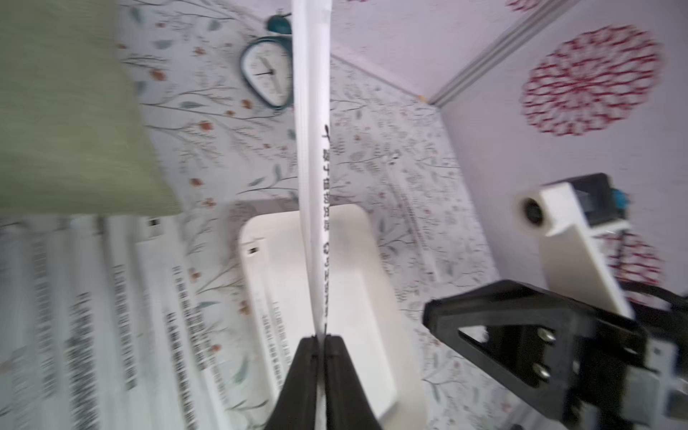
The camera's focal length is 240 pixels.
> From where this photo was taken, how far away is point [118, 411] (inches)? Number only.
6.8
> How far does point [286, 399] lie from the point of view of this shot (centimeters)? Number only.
6.2
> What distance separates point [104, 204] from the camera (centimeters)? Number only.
15.5
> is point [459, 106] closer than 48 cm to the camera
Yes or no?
no
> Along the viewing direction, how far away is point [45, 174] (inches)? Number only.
5.3
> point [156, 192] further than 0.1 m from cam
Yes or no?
yes
